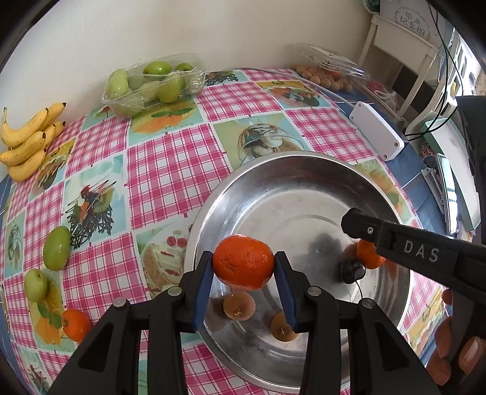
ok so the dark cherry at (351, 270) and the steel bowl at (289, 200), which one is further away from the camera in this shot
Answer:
That would be the steel bowl.
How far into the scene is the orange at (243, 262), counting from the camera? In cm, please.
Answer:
It's roughly 10.3 centimeters from the lens.
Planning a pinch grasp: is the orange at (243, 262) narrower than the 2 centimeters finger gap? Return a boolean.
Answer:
False
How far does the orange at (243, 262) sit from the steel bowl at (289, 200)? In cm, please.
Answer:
They're about 11.2 centimeters apart.
